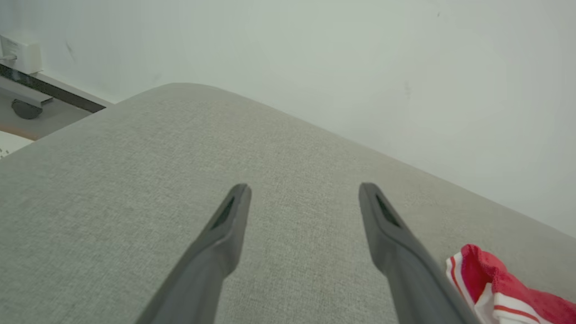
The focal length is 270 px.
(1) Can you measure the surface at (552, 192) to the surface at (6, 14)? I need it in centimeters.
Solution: 160.9
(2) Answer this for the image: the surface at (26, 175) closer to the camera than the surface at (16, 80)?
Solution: Yep
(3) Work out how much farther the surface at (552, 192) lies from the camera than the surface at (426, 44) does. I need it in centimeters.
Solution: 12.2
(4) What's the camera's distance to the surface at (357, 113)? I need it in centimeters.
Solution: 69.0
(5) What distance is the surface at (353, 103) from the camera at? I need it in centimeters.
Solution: 67.7
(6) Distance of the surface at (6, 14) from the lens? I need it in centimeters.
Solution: 72.9
